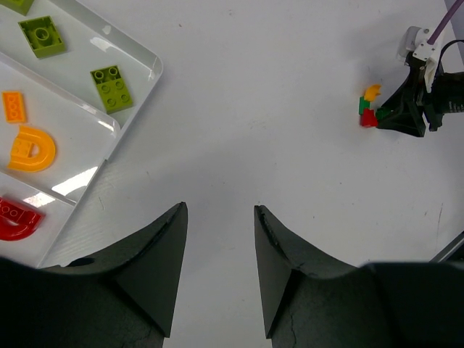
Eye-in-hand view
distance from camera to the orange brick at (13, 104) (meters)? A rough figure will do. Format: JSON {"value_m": 0.30}
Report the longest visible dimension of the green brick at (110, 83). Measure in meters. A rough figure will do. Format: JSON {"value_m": 0.05}
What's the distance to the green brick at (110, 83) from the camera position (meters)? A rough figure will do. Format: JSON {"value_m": 0.33}
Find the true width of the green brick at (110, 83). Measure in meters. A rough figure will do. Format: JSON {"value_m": 0.03}
